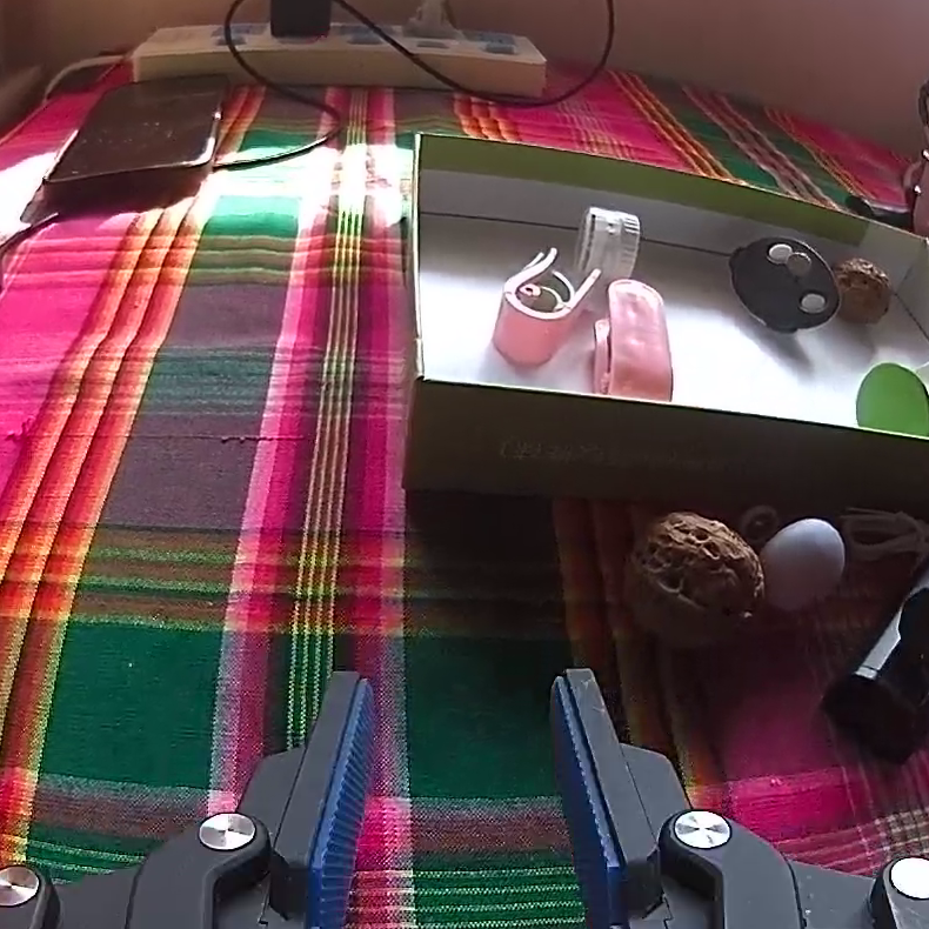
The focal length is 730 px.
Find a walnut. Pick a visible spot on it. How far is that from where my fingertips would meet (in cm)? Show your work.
Where the fingertips would meet: at (457, 696), depth ≈ 13.1 cm
Walnut: at (696, 581), depth ≈ 14.3 cm
Ahead = object depth - fingertip depth = 14.3 - 13.1 = 1.2 cm
Right of the fingertips ≈ 4.9 cm
Down from the fingertips ≈ -2.0 cm
Distance = √(ahead² + right² + down²) = √(1.2² + 4.9² + (-2.0)²) = 5.4 cm
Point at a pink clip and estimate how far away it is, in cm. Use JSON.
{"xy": [533, 311], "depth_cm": 20.2}
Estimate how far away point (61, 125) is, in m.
0.321
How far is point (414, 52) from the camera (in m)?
0.369
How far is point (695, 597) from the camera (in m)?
0.143
